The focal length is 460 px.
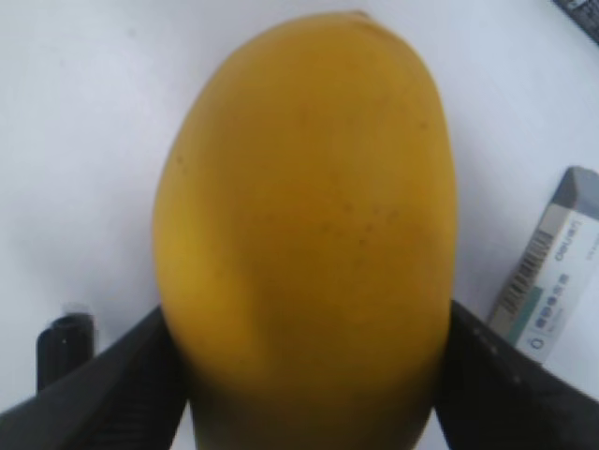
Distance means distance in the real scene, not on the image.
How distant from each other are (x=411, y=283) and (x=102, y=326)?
94mm

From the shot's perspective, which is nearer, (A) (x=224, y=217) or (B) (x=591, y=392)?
(A) (x=224, y=217)

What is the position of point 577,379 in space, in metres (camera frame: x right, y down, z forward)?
(0.089, 0.055, 0.149)

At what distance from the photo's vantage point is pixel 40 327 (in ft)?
0.43

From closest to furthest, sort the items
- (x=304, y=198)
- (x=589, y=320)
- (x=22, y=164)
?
(x=304, y=198), (x=22, y=164), (x=589, y=320)

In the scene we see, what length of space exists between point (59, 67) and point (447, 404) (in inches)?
4.87

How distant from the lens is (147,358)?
0.296 ft

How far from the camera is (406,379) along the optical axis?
0.284 ft

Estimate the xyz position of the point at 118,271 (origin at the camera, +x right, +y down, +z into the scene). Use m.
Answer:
(-0.051, 0.018, 0.130)

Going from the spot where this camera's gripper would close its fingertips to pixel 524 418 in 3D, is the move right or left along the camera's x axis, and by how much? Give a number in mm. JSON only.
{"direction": "right", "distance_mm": 32}

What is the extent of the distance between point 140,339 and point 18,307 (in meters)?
0.06

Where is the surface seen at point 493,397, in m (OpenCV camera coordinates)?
(0.035, 0.034, 0.083)

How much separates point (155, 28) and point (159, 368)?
0.265ft

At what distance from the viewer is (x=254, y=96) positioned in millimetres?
78

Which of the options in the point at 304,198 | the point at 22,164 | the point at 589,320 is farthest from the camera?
the point at 589,320

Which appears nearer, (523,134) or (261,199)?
(261,199)

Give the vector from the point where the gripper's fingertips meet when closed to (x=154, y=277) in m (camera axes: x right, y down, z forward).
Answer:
(-0.043, -0.012, 0.010)

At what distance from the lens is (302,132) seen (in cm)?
7.6

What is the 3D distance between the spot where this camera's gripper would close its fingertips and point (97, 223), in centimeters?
6.4

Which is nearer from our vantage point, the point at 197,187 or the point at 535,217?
the point at 197,187

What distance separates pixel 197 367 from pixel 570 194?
0.11 metres

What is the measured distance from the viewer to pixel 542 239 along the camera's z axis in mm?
132

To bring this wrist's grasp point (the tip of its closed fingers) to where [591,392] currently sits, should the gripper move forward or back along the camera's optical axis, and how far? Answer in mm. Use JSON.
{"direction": "forward", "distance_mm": 30}

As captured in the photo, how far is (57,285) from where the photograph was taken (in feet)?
0.42

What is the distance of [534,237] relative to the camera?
0.14m

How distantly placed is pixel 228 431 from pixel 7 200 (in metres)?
0.08

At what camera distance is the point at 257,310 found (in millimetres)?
78
